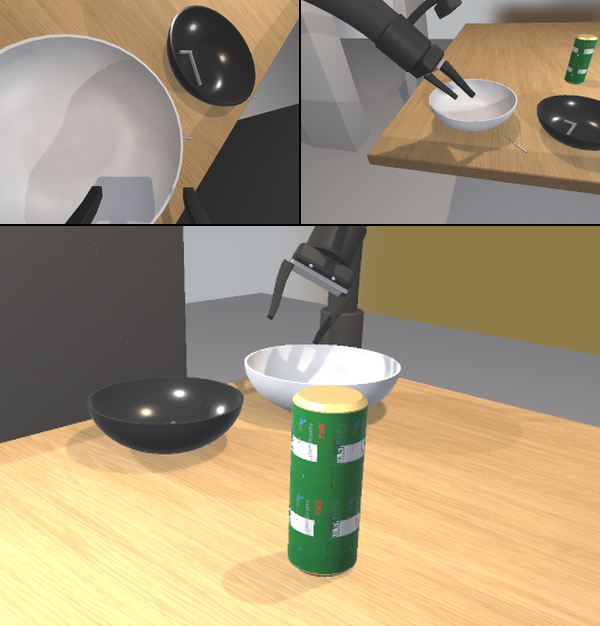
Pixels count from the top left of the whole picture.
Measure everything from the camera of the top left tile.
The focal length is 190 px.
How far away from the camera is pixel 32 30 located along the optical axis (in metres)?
0.227

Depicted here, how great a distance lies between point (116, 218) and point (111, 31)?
0.775 ft

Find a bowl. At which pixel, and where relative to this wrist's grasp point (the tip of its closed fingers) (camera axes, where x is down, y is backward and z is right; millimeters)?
(84,132), offset (-36, -74, -69)

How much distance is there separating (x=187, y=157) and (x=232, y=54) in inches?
7.99

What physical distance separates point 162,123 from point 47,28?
0.598 feet

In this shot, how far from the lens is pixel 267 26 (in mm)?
479

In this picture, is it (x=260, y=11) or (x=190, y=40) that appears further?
(x=260, y=11)

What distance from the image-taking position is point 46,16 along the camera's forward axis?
0.238m

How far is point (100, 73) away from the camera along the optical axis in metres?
0.225

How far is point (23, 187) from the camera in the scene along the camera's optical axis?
0.570 ft

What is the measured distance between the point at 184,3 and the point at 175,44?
11.3 cm

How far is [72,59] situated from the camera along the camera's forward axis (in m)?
0.205

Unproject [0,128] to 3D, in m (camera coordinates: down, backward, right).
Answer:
(0.014, -0.173, -0.135)

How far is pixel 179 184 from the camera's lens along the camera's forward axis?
0.257m

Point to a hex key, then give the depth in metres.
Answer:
(193, 65), 0.315 metres

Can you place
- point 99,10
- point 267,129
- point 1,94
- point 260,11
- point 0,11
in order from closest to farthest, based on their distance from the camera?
1. point 1,94
2. point 0,11
3. point 99,10
4. point 260,11
5. point 267,129

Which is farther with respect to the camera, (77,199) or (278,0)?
(278,0)

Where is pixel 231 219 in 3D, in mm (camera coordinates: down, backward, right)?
(353, -632, 269)

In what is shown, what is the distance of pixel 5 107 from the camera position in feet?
0.581
